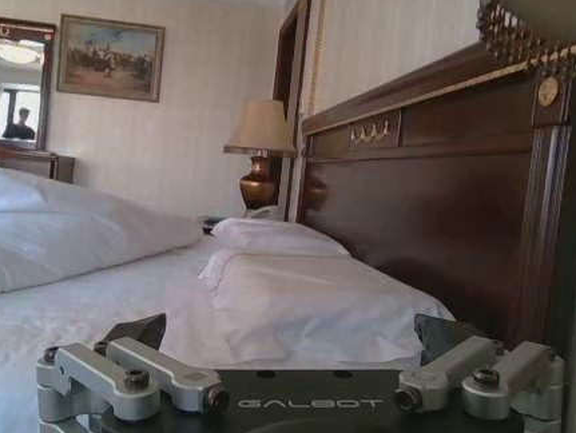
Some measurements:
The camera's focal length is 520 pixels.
**please estimate depth for the point at 329,337
I need it in centimeters. Roughly is fine. Format: JSON**
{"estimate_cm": 88}

**The point at 294,350 — depth in centimeters? Roughly is fine. Format: JSON**
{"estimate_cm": 86}

**is there a dark headboard here
Format: JSON**
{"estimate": true}

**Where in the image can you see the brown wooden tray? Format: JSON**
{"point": null}

